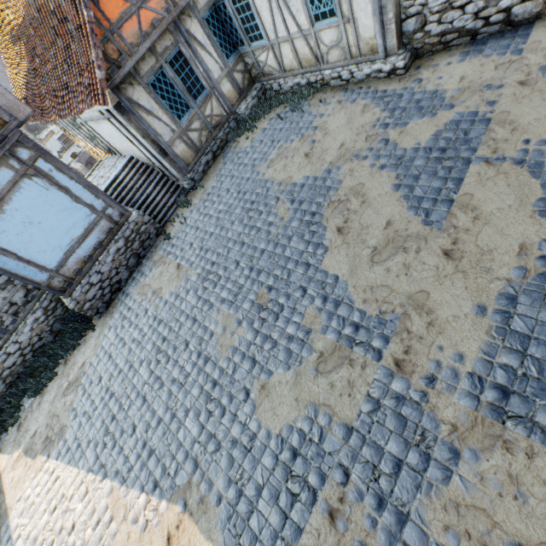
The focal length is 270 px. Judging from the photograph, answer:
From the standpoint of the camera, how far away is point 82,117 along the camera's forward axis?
8.62 meters

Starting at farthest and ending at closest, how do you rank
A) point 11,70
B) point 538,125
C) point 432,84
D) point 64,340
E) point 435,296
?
point 11,70 → point 64,340 → point 432,84 → point 538,125 → point 435,296

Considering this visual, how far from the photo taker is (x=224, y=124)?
9492 mm

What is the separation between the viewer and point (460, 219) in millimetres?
4664

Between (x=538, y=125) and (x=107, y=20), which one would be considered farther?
(x=107, y=20)

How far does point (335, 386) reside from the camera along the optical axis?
14.3 feet

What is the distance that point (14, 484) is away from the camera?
6.71 m

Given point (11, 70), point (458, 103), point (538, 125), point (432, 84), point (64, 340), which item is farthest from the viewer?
point (11, 70)

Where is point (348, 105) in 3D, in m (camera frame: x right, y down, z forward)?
(2.08, -4.61, 7.50)

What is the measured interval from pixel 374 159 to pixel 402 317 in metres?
3.74

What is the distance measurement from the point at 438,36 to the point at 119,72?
7629 millimetres

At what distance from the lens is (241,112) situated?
31.2ft

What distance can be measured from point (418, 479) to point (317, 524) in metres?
1.47

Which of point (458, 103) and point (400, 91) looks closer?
point (458, 103)

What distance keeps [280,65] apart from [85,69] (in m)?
5.59

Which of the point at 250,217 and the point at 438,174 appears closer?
the point at 438,174

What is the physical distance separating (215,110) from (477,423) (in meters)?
10.3

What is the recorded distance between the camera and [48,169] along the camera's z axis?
659 centimetres

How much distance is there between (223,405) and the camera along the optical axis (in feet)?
16.8

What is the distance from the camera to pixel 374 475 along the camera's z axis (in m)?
3.63

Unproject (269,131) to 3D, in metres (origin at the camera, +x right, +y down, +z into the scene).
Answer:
(-0.12, -4.52, 8.74)

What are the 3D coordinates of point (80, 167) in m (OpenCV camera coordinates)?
(-11.69, -6.40, 16.59)

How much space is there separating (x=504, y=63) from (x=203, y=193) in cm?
799
